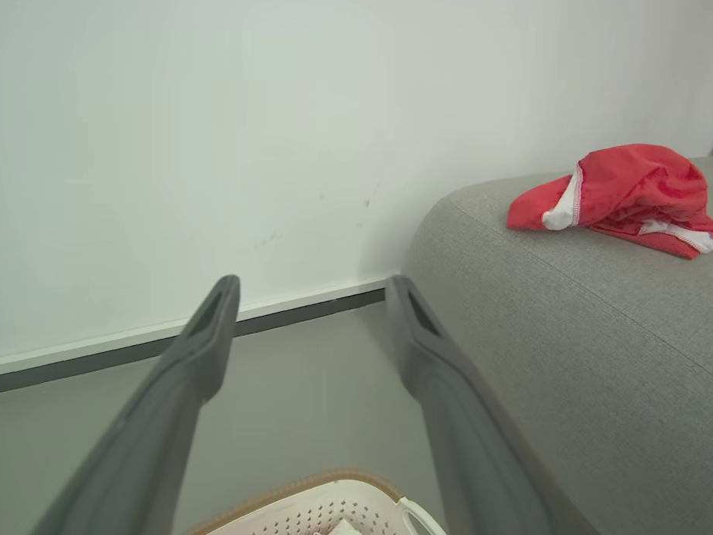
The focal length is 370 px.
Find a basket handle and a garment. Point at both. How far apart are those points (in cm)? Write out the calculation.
Basket handle: pixel (413, 510), depth ~ 36.6 cm
Garment: pixel (632, 194), depth ~ 39.5 cm
Gap across the image ~ 40.9 cm
Depth gap = 39.5 - 36.6 = 2.9 cm
Distance = sqrt(gap across the image**2 + depth gap**2) = sqrt(40.9**2 + 2.9**2) = 41.0 cm
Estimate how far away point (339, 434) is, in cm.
58.6
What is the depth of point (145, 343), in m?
0.66
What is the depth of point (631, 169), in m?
0.41
